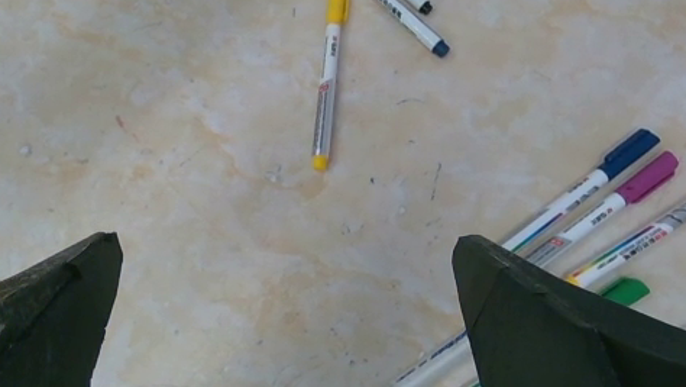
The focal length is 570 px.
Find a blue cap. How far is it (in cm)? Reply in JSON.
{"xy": [625, 155], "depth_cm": 33.4}
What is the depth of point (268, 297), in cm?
33.9
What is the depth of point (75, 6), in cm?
41.5
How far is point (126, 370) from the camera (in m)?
0.334
